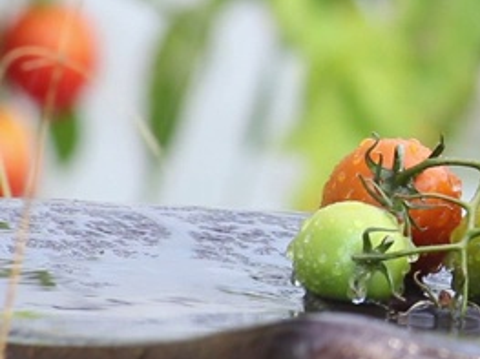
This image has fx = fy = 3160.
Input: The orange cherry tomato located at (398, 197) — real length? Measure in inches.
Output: Approximately 1.6 in.
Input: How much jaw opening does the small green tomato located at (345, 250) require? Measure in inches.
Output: Approximately 1.4 in.
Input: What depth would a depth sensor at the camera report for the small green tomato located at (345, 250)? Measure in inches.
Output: Approximately 35.7 in.
